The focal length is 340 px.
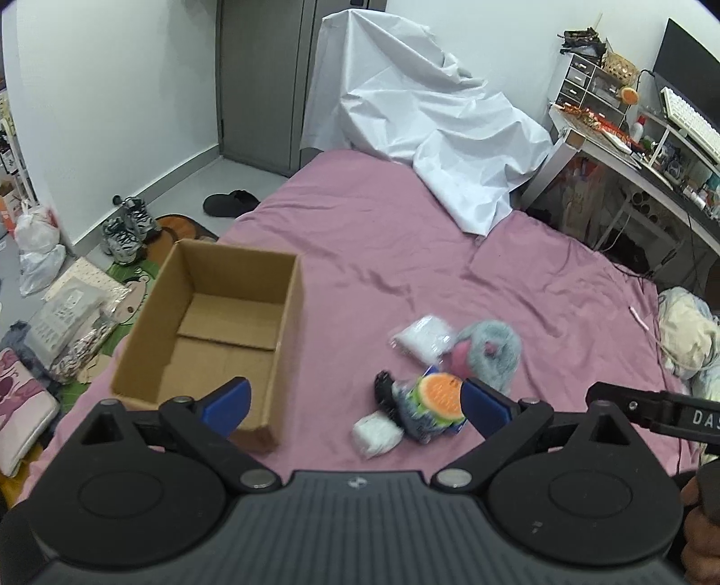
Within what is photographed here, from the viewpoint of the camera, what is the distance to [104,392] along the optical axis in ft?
1.002

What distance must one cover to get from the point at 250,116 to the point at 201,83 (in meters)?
0.295

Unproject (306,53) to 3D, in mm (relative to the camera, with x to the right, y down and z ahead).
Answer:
(-189, -939, 1010)

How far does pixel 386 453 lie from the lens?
1.048 feet

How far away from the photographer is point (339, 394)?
360 mm

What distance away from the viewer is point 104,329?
2.568ft

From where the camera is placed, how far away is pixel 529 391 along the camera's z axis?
368 millimetres

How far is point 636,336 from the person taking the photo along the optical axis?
0.477 metres

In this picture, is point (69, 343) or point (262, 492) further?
point (69, 343)

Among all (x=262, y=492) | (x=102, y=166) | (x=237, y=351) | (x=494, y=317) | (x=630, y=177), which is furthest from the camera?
(x=102, y=166)

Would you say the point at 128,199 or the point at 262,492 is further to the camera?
the point at 128,199

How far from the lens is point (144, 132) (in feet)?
3.372

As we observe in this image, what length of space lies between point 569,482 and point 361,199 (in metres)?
0.588

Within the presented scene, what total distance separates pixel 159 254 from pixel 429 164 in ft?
3.075

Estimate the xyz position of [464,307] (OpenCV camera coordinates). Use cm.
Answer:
(15.1, 1.0, 45.2)

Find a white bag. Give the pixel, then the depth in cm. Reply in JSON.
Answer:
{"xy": [423, 338], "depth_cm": 38.5}

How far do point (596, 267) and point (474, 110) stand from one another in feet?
1.576

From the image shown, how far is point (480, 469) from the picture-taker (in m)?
0.061
